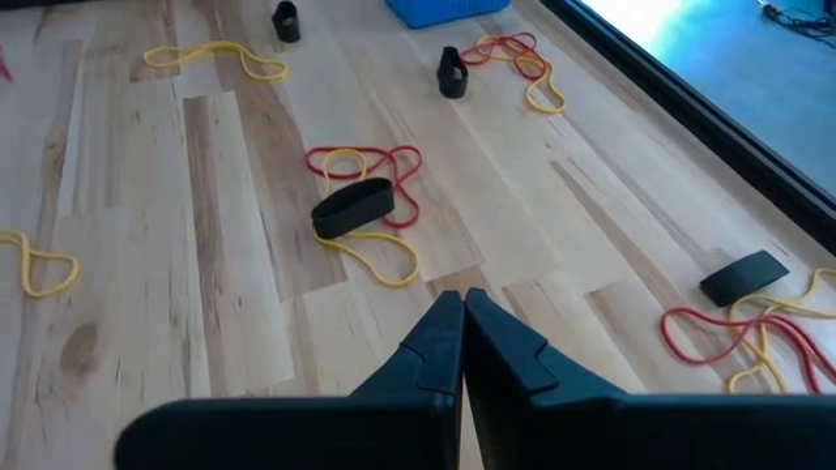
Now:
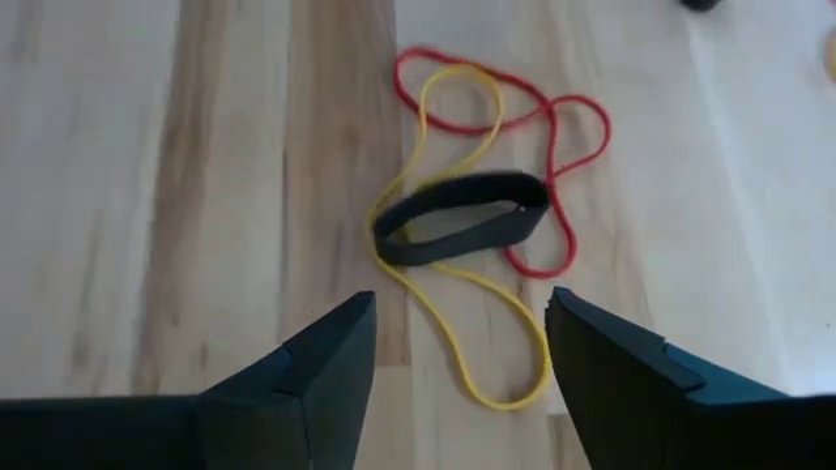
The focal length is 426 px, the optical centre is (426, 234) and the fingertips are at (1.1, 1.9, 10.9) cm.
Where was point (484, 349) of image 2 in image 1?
[384, 262]
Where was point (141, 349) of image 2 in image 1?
[206, 309]
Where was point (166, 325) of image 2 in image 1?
[217, 295]
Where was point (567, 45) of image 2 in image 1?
[392, 128]
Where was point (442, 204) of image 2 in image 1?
[344, 205]
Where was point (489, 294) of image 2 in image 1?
[380, 239]
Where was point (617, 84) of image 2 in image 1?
[422, 137]
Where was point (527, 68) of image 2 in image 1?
[374, 143]
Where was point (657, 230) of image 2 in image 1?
[459, 191]
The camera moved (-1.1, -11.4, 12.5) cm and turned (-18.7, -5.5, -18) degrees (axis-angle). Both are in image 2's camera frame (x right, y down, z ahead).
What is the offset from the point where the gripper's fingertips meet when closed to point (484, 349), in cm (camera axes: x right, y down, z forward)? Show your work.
Match in image 1: (384, 262)
Lens distortion: small
With the camera's turn undone = (384, 262) rotated by (18.7, 5.5, 18) degrees = (439, 114)
Disparity in y = 114 − 349 = -235 px
Pixels from centre = 114 − 234 = -120 px
Depth = (focal length × move down − pixels from centre × move ahead) / disparity = (426 × (-11.4) − (-120) × 12.5) / (-235) = (-4856.4 − (-1500)) / (-235) = -3356.4 / (-235) = 14.3 cm
Right of the camera = (x − centre x) × depth / focal length = (484 − 426) × 14.3 / 426 = 1.9 cm
Down from the camera = (y − centre y) × depth / focal length = (349 − 234) × 14.3 / 426 = 3.9 cm
Offset = (right, down, depth) − fingertips = (1.9, 3.9, 14.3) − (1.1, 1.9, 10.9) = (0.8, 2.0, 3.4) cm
If I closed now, would that point be between the fingertips? no
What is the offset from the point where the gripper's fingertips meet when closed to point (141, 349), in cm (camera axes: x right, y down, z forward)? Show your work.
Match in image 1: (206, 309)
Lens distortion: small
With the camera's turn undone = (206, 309) rotated by (18.7, 5.5, 18) degrees = (261, 107)
Disparity in y = 107 − 349 = -242 px
Pixels from centre = 107 − 234 = -127 px
Depth = (focal length × move down − pixels from centre × move ahead) / disparity = (426 × (-11.4) − (-127) × 12.5) / (-242) = (-4856.4 − (-1587.5)) / (-242) = -3268.9 / (-242) = 13.5 cm
Right of the camera = (x − centre x) × depth / focal length = (141 − 426) × 13.5 / 426 = -9.0 cm
Down from the camera = (y − centre y) × depth / focal length = (349 − 234) × 13.5 / 426 = 3.6 cm
Offset = (right, down, depth) − fingertips = (-9.0, 3.6, 13.5) − (1.1, 1.9, 10.9) = (-10.1, 1.7, 2.6) cm
If I closed now, would that point be between the fingertips? no
